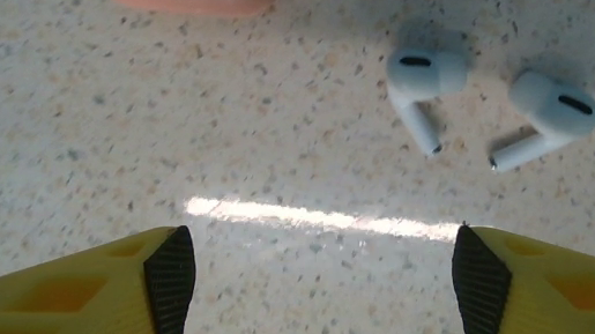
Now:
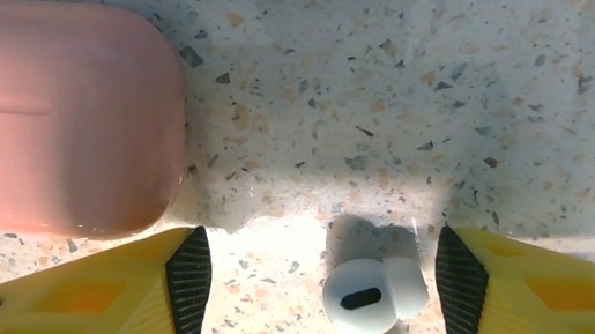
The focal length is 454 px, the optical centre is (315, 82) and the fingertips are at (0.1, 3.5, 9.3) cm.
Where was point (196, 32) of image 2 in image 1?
out of view
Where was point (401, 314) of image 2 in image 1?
[444, 86]
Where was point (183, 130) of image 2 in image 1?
out of view
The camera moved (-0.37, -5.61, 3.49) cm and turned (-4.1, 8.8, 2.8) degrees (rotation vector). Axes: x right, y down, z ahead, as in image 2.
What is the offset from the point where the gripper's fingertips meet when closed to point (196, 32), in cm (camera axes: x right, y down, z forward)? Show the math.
Same point in image 1: out of view, so can't triangulate
Estimated depth ≈ 8.8 cm
Right of the camera = (x - centre x) * depth / focal length = (196 - 315) * 8.8 / 454 = -2.3 cm
Down from the camera = (y - centre y) * depth / focal length = (32 - 82) * 8.8 / 454 = -1.0 cm
From the fingertips = (right, down, depth) - fingertips = (-2.3, -1.0, 8.8) - (0.1, 3.5, 9.3) = (-2.4, -4.5, -0.5) cm
Would closing now pinch that exact spot? no
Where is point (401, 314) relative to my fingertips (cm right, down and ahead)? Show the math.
Same point in image 1: (444, 86)
Lens distortion: small
Without the rotation = (444, 86) rotated by (4.1, -8.8, -2.8) degrees = (371, 49)
Shift in y = 49 - 314 = -265 px
Pixels from centre = 49 - 82 = -33 px
Depth = (focal length * move down - pixels from centre * move ahead) / shift = (454 * (-5.61) - (-33) * 3.49) / (-265) = (-2546.94 - (-115.17)) / (-265) = -2431.77 / (-265) = 9.2 cm
Right of the camera = (x - centre x) * depth / focal length = (401 - 315) * 9.2 / 454 = 1.7 cm
Down from the camera = (y - centre y) * depth / focal length = (314 - 82) * 9.2 / 454 = 4.7 cm
From the fingertips = (right, down, depth) - fingertips = (1.7, 4.7, 9.2) - (0.1, 3.5, 9.3) = (1.6, 1.2, -0.1) cm
Would closing now pinch that exact spot? maybe
